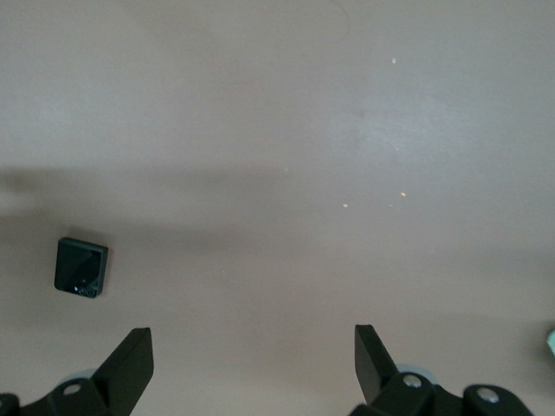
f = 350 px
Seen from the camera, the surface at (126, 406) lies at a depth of 12.5 centimetres.
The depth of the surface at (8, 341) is 57.0 centimetres.
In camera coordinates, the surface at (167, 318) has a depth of 54.0 centimetres.
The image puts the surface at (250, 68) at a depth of 46.8 centimetres.
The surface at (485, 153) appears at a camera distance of 46.4 centimetres.
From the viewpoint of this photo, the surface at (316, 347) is 52.8 centimetres away.
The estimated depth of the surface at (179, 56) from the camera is 47.2 centimetres.
